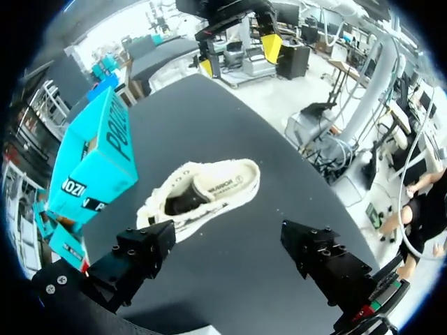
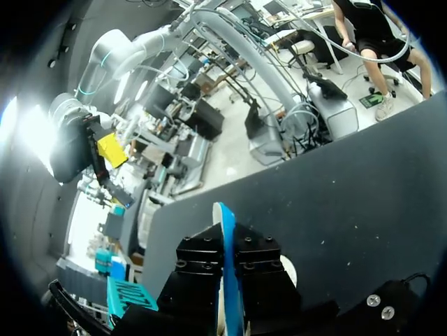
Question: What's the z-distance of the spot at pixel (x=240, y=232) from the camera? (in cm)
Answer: 9.5 centimetres

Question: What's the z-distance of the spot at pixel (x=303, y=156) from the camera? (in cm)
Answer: 21.0 centimetres

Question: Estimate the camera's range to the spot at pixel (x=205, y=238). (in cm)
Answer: 8.6 centimetres

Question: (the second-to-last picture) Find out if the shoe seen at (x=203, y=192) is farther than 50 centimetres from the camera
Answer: no

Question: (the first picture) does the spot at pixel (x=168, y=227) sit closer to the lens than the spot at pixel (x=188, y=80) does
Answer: yes

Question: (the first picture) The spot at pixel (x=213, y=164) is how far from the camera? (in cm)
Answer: 25.5 centimetres

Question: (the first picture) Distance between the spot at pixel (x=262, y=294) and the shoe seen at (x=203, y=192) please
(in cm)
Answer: 22.1 centimetres

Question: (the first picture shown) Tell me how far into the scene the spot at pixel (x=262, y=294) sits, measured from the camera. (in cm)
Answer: 19.8 centimetres

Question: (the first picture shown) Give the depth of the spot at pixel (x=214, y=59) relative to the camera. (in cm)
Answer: 17.8 centimetres

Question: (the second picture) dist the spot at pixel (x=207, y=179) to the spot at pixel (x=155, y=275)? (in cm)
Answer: 145.9 centimetres

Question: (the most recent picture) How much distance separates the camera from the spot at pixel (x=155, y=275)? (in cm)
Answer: 36.1 centimetres

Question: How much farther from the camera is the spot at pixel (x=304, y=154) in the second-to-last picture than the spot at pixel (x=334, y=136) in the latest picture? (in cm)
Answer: 28.2 centimetres

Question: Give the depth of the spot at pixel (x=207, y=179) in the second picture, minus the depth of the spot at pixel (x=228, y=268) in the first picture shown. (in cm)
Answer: 156.9 centimetres

